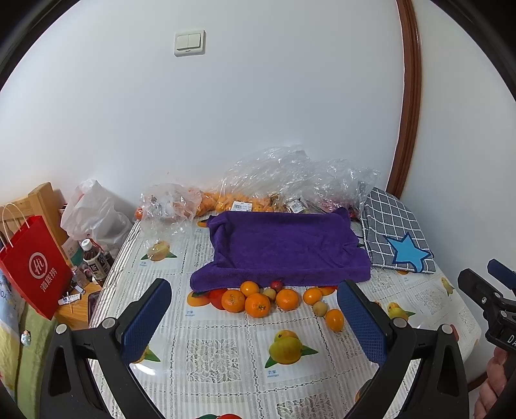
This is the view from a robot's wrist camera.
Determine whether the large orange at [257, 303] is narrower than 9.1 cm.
yes
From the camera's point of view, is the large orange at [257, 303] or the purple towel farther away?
the purple towel
